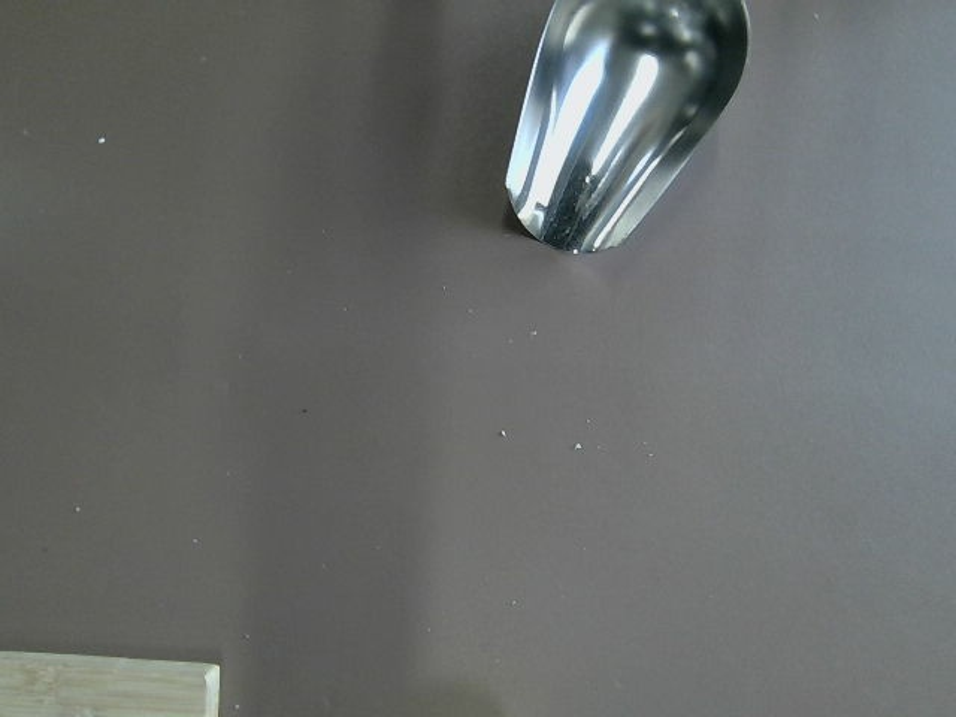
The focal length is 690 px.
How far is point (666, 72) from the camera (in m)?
0.348
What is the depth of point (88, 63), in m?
0.378
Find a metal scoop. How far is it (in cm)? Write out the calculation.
Location: (635, 78)
Edge pixels: (528, 94), (700, 137)
Apparent span = √((700 − 528)² + (137 − 94)²) = 177 px
Real span ≈ 8.8 cm
Distance from the camera = focal length × real span ÷ apparent span = 690 × 8.8 ÷ 177 = 34.3 cm
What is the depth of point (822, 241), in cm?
36.4
